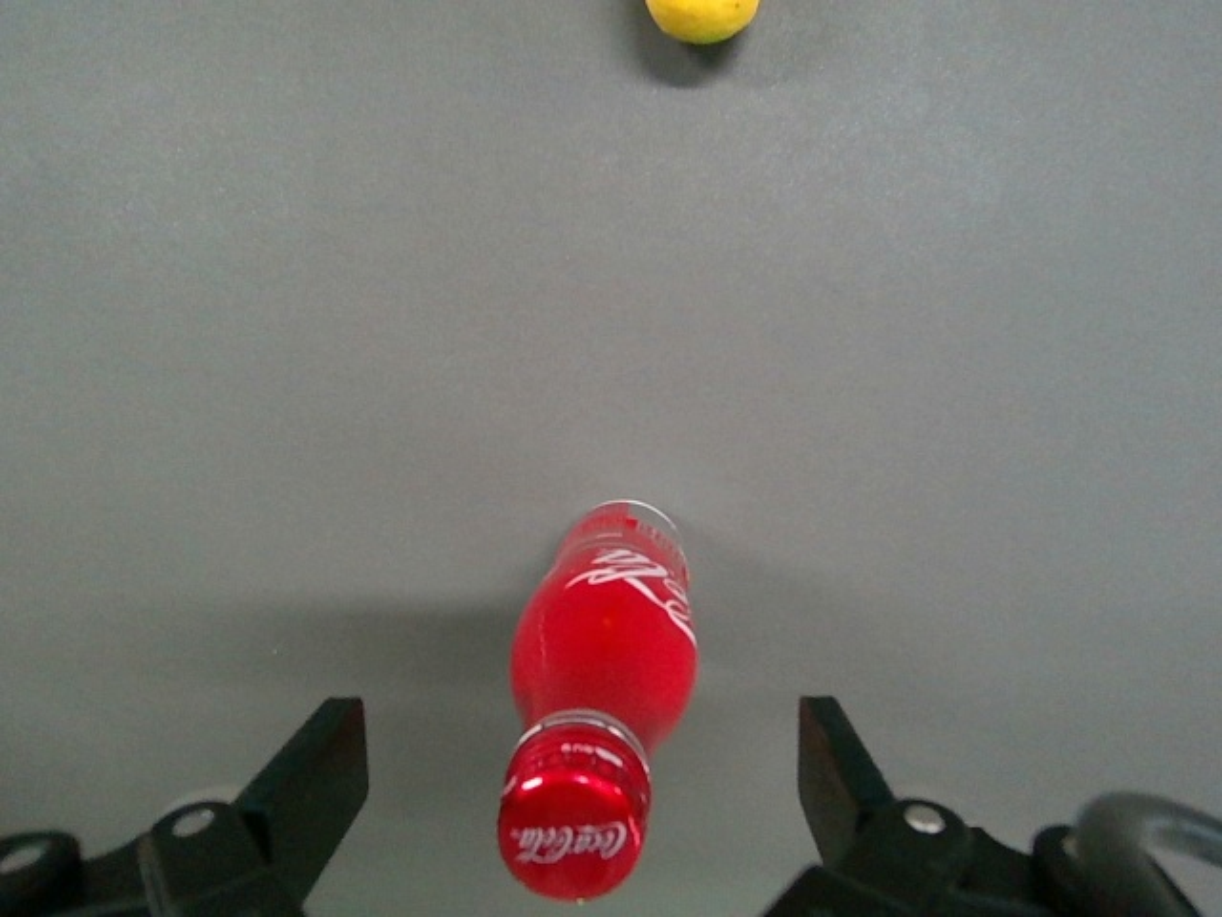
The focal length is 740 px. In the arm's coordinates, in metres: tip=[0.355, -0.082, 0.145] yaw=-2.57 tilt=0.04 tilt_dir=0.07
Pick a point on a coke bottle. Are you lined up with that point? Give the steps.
Coke bottle: pixel (604, 640)
Where the gripper would land: (573, 712)
Offset right in the image: about 0.005 m
Offset up in the image: about 0.008 m
Image right, in the arm's axes = (cos(yaw), sin(yaw)) = (cos(-2.57), sin(-2.57)) = (-0.841, -0.541)
Image up, in the arm's axes = (-sin(yaw), cos(yaw)) = (0.541, -0.841)
Move = offset right * image right + offset up * image up = 0.005 * (-0.841, -0.541) + 0.008 * (0.541, -0.841) = (0.000, -0.009) m
Goal = tip + move = (0.355, -0.082) + (0.000, -0.009) = (0.355, -0.091) m
Length of the move = sqrt(0.000^2 + (-0.009)^2) = 0.009 m
Lined up (within 0.02 m)? 0.009 < 0.02, so yes
